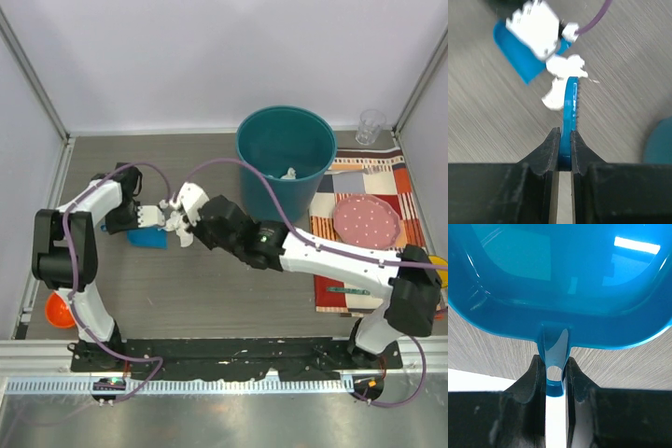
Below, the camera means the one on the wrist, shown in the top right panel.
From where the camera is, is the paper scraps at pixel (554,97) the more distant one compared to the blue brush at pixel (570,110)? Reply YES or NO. YES
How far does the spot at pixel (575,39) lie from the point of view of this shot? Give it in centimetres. Estimated at 26.1 centimetres.
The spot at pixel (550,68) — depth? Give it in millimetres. It's 359 millimetres away.
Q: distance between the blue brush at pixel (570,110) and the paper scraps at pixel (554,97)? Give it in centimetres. The distance is about 20.1 centimetres.
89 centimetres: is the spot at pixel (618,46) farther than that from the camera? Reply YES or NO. NO
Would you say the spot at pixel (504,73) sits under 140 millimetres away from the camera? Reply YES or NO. NO
